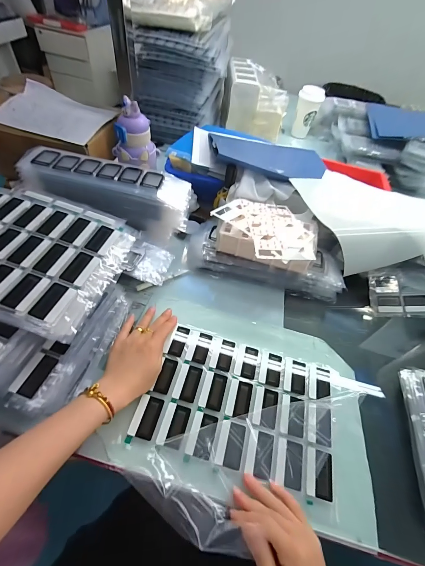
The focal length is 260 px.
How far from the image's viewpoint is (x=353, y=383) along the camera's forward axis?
1.417ft

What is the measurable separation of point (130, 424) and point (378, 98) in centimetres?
286.8

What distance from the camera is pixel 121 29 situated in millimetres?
645

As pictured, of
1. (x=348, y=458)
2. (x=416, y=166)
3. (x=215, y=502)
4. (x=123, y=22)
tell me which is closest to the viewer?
(x=215, y=502)

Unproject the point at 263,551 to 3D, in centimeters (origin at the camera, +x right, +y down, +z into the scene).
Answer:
(5.2, 27.3, 26.9)

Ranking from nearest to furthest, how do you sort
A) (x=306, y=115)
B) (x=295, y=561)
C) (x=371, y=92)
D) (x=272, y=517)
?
(x=295, y=561) → (x=272, y=517) → (x=306, y=115) → (x=371, y=92)

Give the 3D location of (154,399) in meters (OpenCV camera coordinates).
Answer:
(-0.085, 0.170, 0.384)

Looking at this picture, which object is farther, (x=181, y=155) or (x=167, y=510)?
(x=181, y=155)

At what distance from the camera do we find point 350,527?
12.91 inches

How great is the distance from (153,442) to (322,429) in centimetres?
24.3

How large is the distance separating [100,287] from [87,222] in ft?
0.386

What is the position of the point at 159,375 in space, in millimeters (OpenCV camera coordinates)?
(-82, 143, 409)

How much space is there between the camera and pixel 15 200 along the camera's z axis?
1.460 feet

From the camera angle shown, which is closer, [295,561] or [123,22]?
[295,561]

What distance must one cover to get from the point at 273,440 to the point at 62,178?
0.560m

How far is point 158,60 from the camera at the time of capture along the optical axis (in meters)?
0.735

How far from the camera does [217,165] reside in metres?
0.625

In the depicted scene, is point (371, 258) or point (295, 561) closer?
point (295, 561)

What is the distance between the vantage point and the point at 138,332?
1.402 ft

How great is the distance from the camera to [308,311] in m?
1.584

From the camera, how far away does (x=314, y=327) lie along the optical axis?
5.140ft

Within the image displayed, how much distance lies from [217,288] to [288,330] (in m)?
0.158

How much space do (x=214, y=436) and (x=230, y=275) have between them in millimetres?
289
